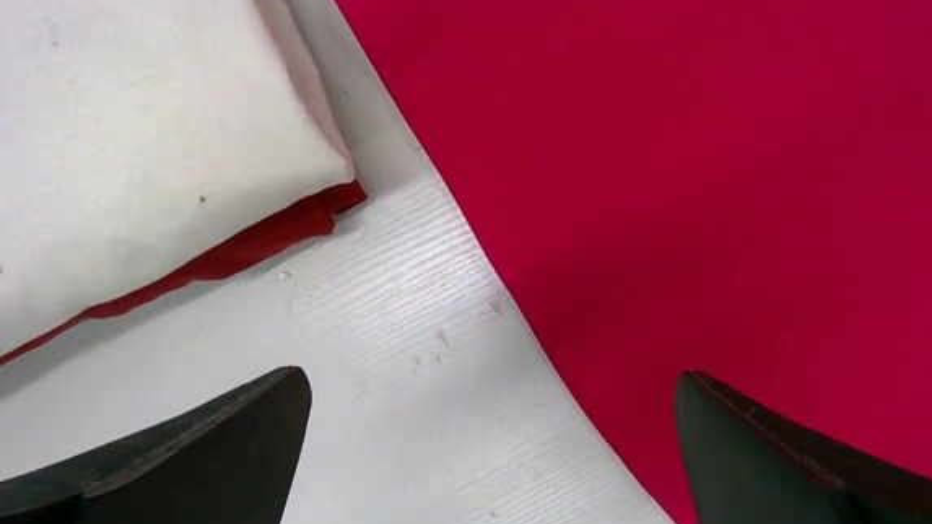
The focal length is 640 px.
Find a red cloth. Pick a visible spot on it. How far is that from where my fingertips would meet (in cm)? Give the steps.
Where the fingertips would meet: pixel (489, 381), depth ≈ 14.9 cm
Red cloth: pixel (304, 218), depth ≈ 27.3 cm
Ahead = object depth − fingertip depth = 27.3 − 14.9 = 12.4 cm
Right of the fingertips ≈ -8.4 cm
Down from the fingertips ≈ -5.6 cm
Distance = √(ahead² + right² + down²) = √(12.4² + (-8.4)² + (-5.6)²) = 16.0 cm
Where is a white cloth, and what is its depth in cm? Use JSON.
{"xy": [165, 111], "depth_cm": 22.1}
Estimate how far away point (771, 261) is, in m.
0.284
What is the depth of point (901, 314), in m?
0.282
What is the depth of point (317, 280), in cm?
30.8
